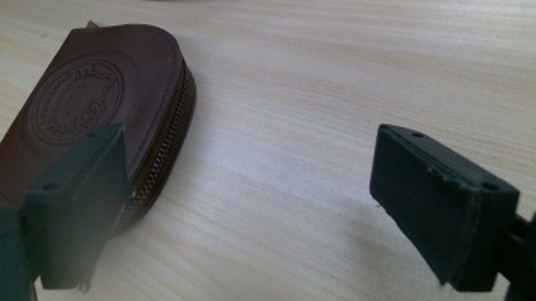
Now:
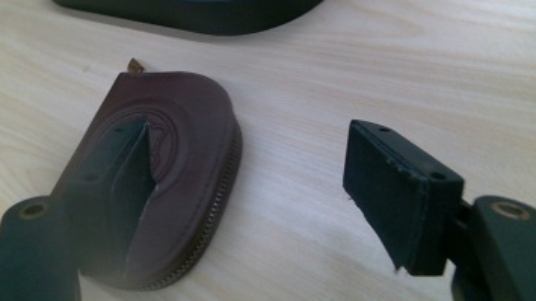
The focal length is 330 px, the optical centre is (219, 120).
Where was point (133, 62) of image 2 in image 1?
[90, 24]
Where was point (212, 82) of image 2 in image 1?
[162, 32]
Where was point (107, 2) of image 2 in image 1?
out of view
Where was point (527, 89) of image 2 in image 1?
[478, 24]
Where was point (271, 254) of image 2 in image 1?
[221, 199]
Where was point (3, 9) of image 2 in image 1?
out of view
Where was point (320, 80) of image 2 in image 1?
[276, 30]
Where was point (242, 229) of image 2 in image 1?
[193, 177]
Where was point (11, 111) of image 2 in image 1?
out of view
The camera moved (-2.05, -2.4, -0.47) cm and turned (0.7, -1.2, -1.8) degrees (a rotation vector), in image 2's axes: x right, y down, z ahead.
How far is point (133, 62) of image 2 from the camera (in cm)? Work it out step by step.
Match in image 1: (90, 24)
Lens distortion: small
Corrected for the turn = (90, 24) rotated by (-0.7, 1.2, 1.8) degrees = (101, 25)
Parallax in y = 25 - 62 = -37 px
Pixels from centre = 25 - 120 = -95 px
Depth = (focal length · move down - pixels from centre · move ahead) / parallax = (330 · (-2.4) - (-95) · (-0.47)) / (-37) = (-792 - 44.65) / (-37) = -836.65 / (-37) = 22.6 cm
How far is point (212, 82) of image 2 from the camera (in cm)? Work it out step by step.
Match in image 1: (162, 32)
Lens distortion: small
Corrected for the turn = (162, 32) rotated by (-0.7, 1.2, 1.8) degrees = (172, 35)
Parallax in y = 35 - 82 = -47 px
Pixels from centre = 35 - 120 = -85 px
Depth = (focal length · move down - pixels from centre · move ahead) / parallax = (330 · (-2.4) - (-85) · (-0.47)) / (-47) = (-792 - 39.95) / (-47) = -831.95 / (-47) = 17.7 cm
